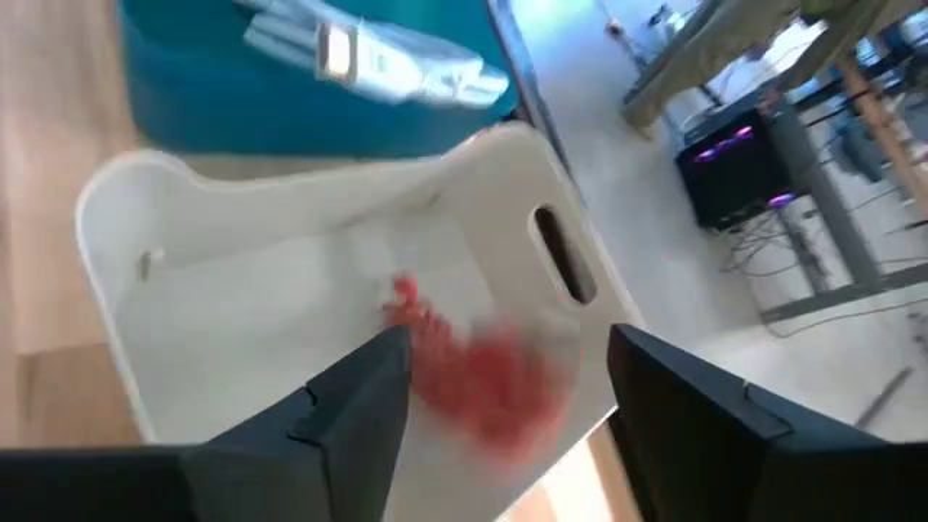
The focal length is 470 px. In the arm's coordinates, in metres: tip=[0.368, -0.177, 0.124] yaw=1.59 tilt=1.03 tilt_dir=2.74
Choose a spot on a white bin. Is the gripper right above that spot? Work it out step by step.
White bin: at (242, 268)
Going straight down, the gripper lands at: (331, 432)
Offset right in the picture: about -0.051 m
Offset up in the picture: about 0.061 m
Picture right, in the arm's axes = (cos(yaw), sin(yaw)) = (cos(1.59), sin(1.59)) = (-0.019, 1.000)
Picture up, in the arm's axes = (-sin(yaw), cos(yaw)) = (-1.000, -0.019)
Move = offset right * picture right + offset up * picture up = -0.051 * (-0.019, 1.000) + 0.061 * (-1.000, -0.019) = (-0.060, -0.052) m
Goal = tip + move = (0.368, -0.177) + (-0.060, -0.052) = (0.308, -0.229) m
Length of the move = sqrt((-0.060)^2 + (-0.052)^2) = 0.079 m
Lined up (within 0.02 m)? 0.079 >= 0.02, so no
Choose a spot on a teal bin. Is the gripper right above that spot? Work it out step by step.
Teal bin: at (221, 100)
Going straight down, the gripper lands at: (331, 432)
Offset right in the picture: about -0.078 m
Offset up in the picture: about 0.104 m
Picture right, in the arm's axes = (cos(yaw), sin(yaw)) = (cos(1.59), sin(1.59)) = (-0.019, 1.000)
Picture up, in the arm's axes = (-sin(yaw), cos(yaw)) = (-1.000, -0.019)
Move = offset right * picture right + offset up * picture up = -0.078 * (-0.019, 1.000) + 0.104 * (-1.000, -0.019) = (-0.103, -0.080) m
Goal = tip + move = (0.368, -0.177) + (-0.103, -0.080) = (0.265, -0.257) m
Length of the move = sqrt((-0.103)^2 + (-0.080)^2) = 0.130 m
Lined up (within 0.02 m)? 0.130 >= 0.02, so no
